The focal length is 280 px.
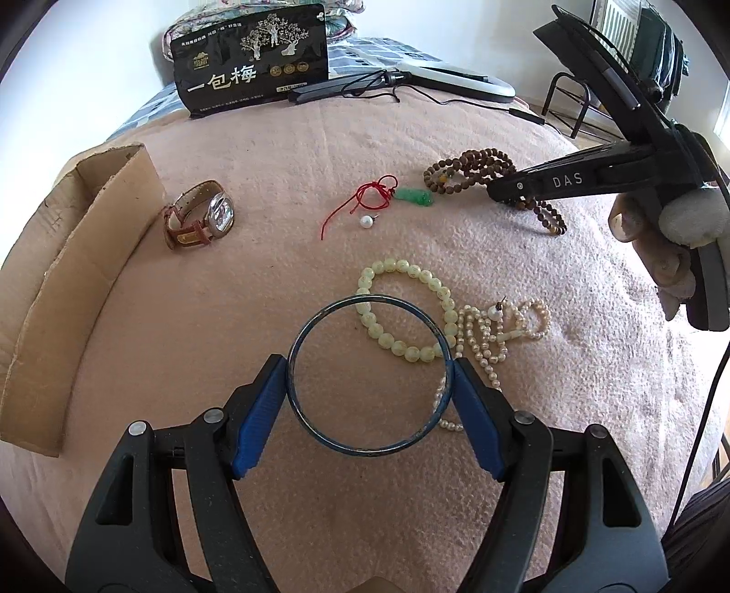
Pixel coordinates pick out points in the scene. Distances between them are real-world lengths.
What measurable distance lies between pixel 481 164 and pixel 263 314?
0.642ft

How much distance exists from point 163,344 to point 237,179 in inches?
6.19

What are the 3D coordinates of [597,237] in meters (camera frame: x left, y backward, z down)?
(-0.222, -0.201, -0.048)

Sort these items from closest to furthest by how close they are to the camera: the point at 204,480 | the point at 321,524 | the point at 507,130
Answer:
1. the point at 204,480
2. the point at 321,524
3. the point at 507,130

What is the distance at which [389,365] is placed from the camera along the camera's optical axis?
13.6cm

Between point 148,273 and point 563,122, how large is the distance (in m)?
2.050

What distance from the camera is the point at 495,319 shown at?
0.482 ft

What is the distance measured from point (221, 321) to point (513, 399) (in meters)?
0.166

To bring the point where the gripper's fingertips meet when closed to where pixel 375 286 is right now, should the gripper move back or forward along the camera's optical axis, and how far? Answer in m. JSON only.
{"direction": "forward", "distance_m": 0.031}

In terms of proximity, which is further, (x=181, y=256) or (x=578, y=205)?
(x=578, y=205)

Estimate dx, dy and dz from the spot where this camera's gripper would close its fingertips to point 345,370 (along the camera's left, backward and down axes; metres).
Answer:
(0.010, -0.003, 0.006)

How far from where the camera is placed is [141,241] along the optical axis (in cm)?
17.7

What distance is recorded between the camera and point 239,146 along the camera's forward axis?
25.6 cm

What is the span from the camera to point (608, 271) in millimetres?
179

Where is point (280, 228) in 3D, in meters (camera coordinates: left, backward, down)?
(0.059, -0.185, -0.041)

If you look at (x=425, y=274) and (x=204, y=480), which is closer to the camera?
(x=204, y=480)

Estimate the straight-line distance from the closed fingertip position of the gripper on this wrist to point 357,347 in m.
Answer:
0.011

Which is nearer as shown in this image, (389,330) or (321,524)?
(321,524)

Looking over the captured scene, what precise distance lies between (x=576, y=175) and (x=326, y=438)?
0.171m

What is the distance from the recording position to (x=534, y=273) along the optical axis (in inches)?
6.75

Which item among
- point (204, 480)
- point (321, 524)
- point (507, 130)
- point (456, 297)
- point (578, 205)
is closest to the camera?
point (204, 480)

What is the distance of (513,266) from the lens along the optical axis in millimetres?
174

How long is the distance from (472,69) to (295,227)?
1.850 metres

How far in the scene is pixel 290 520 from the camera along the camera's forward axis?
0.091m

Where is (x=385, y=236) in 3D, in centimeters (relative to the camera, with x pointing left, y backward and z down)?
(-1.2, -18.3, -3.4)

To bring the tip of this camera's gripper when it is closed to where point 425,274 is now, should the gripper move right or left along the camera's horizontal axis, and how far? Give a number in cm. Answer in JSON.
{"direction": "right", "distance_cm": 3.5}

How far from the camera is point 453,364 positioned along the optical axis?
0.112m
